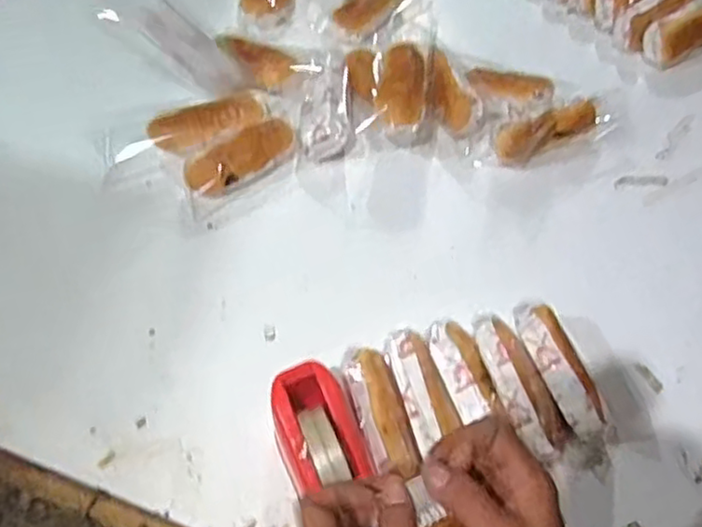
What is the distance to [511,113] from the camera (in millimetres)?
846

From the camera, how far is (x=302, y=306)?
799 millimetres

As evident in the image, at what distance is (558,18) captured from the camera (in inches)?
41.58

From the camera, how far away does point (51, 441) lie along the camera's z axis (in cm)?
71.5

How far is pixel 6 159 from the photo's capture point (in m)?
0.897

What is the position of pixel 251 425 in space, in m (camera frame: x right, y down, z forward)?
(-0.104, 0.169, 0.730)

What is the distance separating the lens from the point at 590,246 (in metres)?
0.813

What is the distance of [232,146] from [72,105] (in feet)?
0.874

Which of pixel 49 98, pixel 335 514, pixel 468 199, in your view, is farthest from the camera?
pixel 49 98

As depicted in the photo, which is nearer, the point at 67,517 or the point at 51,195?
the point at 67,517

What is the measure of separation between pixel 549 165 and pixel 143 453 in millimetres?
606

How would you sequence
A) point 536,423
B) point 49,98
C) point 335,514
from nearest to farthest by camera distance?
point 335,514 → point 536,423 → point 49,98

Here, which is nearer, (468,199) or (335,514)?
(335,514)

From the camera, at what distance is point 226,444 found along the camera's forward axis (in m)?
0.720

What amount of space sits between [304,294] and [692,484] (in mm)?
455

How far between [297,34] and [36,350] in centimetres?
57.0

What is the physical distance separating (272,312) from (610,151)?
501mm

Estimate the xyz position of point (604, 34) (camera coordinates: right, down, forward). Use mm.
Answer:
(398, -359, 1003)

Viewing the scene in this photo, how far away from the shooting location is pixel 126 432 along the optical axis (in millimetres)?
727

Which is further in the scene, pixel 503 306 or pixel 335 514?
pixel 503 306

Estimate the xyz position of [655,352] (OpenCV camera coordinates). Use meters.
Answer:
(0.340, 0.098, 0.740)

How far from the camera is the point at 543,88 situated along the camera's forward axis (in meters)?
0.841

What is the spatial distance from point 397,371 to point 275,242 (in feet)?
0.827
